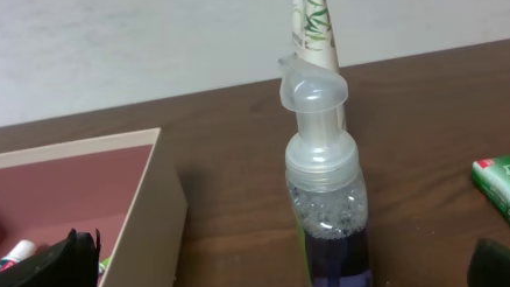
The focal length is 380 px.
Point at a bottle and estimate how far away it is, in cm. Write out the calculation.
Location: (323, 166)
Endpoints: (291, 198), (364, 185)
Size in the image = sqrt((364 - 291)^2 + (198 - 185)^2) = 74 px
Physical size ≈ 4.1 cm
Depth = focal length * physical size / size in the image = 380 * 4.1 / 74 = 21.1 cm
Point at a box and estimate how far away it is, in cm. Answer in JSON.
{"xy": [92, 183], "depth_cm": 35.1}
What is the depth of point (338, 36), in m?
0.584
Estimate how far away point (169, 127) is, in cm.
52.9
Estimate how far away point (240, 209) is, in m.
0.366
